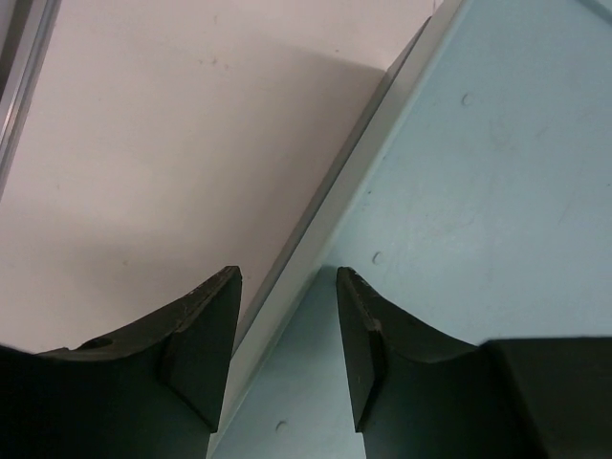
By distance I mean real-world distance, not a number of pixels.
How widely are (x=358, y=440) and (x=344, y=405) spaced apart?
0.06 m

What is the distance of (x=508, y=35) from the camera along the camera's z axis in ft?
0.52

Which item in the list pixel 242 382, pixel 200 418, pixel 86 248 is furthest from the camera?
pixel 86 248

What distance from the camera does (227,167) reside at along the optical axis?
309 millimetres

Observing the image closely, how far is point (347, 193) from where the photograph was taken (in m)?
0.16

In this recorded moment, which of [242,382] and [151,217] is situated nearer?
[242,382]

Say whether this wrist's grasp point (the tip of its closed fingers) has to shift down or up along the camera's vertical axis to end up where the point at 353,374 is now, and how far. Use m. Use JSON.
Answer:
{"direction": "down", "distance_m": 0.024}

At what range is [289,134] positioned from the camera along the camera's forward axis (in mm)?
316

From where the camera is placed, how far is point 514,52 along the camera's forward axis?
160 millimetres

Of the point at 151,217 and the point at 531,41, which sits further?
the point at 151,217

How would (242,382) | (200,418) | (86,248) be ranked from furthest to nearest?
(86,248), (242,382), (200,418)

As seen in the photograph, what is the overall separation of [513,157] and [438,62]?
0.171 ft

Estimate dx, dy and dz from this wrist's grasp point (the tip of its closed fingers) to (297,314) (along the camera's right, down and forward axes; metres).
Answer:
(0.002, 0.016, 0.003)

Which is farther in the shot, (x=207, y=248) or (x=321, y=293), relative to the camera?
(x=207, y=248)

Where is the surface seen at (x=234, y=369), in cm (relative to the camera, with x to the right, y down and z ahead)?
(-3.3, 5.9, 16.5)

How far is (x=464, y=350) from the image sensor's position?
7.0cm

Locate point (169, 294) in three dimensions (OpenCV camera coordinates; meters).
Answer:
(-0.112, 0.048, 0.302)

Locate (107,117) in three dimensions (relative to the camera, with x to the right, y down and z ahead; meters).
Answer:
(-0.161, -0.095, 0.298)

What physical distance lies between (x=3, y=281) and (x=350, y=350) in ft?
1.00

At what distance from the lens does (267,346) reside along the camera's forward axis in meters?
0.15

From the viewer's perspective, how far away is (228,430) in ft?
0.49

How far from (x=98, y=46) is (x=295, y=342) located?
11.54 inches

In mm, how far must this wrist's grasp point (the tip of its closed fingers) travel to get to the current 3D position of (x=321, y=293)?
14

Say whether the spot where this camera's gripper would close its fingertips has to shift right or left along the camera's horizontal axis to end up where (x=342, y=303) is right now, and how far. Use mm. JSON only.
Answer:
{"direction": "right", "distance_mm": 18}

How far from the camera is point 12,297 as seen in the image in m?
0.29

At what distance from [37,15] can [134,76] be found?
100 millimetres

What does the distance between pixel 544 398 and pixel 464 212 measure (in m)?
0.14
